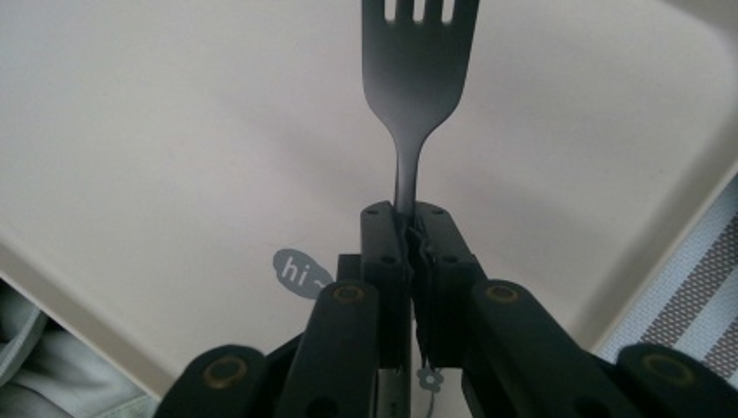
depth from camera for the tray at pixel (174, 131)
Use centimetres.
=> Around 18.1 centimetres
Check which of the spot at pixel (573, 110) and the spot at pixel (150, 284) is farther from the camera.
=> The spot at pixel (150, 284)
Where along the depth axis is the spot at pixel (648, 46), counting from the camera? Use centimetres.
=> Around 14.7 centimetres
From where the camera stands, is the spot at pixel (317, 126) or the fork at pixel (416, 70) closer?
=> The fork at pixel (416, 70)
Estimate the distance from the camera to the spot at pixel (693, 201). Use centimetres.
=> Around 14.0 centimetres
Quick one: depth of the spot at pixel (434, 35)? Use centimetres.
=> Around 8.8 centimetres
